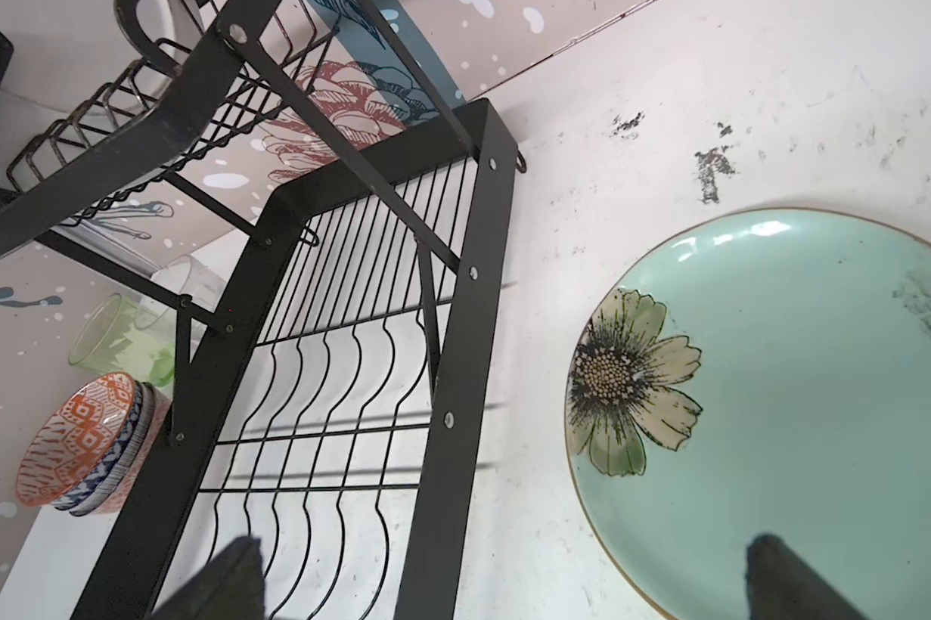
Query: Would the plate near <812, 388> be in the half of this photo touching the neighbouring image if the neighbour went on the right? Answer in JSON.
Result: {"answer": "yes"}
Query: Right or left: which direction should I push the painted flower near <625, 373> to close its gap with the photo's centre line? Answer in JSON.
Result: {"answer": "left"}
